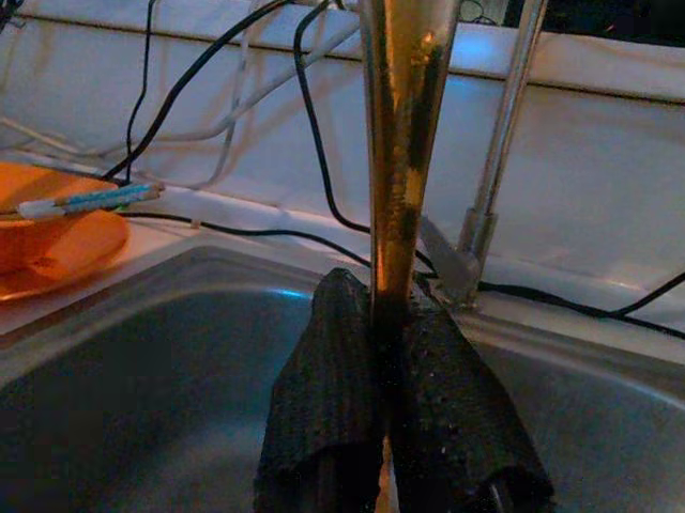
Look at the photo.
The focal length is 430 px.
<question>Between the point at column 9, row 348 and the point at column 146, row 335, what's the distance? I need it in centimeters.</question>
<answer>8.4 centimeters</answer>
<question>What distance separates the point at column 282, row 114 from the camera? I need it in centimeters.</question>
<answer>41.7 centimeters</answer>
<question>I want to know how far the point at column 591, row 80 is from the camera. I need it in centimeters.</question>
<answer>32.7 centimeters</answer>
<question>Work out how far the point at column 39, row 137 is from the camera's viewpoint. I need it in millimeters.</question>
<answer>499 millimeters</answer>
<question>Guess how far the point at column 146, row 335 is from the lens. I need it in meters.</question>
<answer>0.321 meters</answer>
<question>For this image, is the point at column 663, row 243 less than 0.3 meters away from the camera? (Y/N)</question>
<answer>N</answer>
